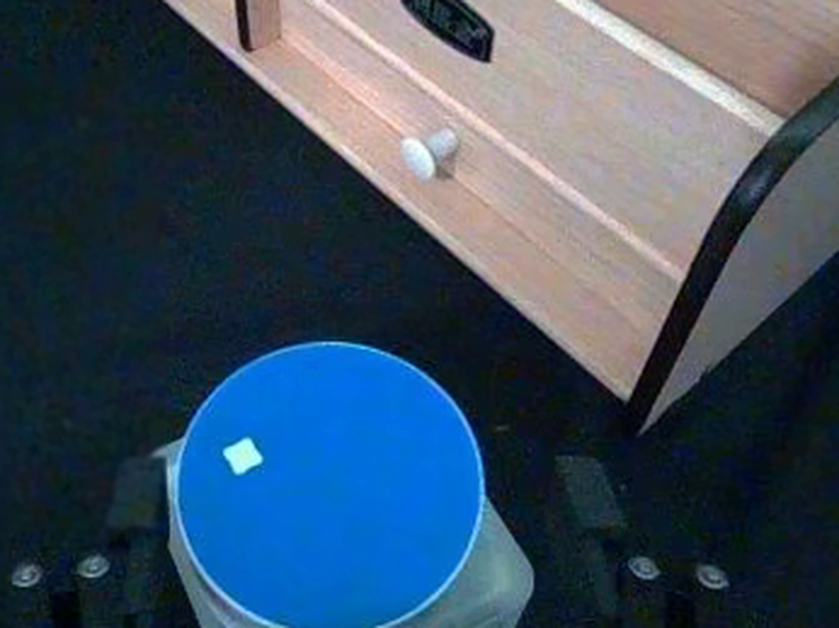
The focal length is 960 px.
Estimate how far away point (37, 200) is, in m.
0.283
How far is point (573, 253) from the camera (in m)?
0.243
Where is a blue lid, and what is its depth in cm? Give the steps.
Pixel: (330, 476)
Edge pixels: (178, 491), (483, 491)
Size in the image = 483 - 178 = 305 px
True size ~ 5.3 cm
Distance = focal length * true size / size in the image = 960 * 5.3 / 305 = 16.7 cm
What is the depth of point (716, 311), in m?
0.195
